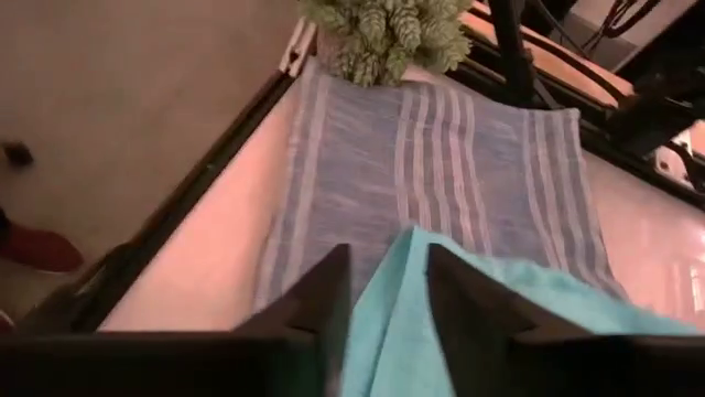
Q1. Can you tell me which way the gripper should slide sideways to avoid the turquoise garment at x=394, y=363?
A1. left

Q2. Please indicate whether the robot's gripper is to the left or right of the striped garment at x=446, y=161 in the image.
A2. left

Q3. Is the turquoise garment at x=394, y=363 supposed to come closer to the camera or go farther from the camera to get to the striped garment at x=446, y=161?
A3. farther

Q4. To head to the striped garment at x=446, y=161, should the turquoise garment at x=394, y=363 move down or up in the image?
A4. up

